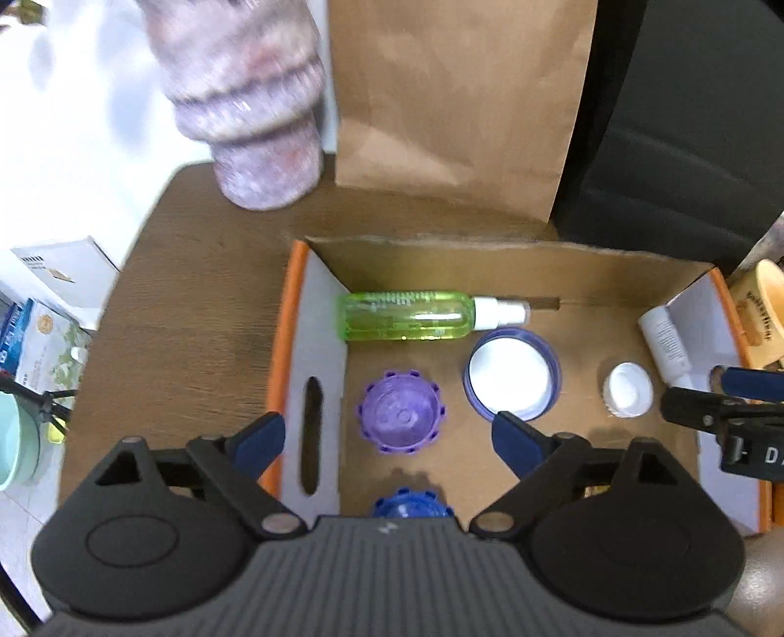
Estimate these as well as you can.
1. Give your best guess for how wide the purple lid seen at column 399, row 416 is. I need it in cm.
It measures about 5.4 cm.
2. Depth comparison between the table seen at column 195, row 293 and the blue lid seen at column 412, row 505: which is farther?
The table sits farther back.
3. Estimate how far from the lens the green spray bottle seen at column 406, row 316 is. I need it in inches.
The depth is 9.5 in.
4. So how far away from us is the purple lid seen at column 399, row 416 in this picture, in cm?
21.7 cm, roughly.
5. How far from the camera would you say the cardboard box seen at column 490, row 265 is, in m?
It's roughly 0.237 m from the lens.
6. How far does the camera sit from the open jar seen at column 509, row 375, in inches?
About 9.5 in.
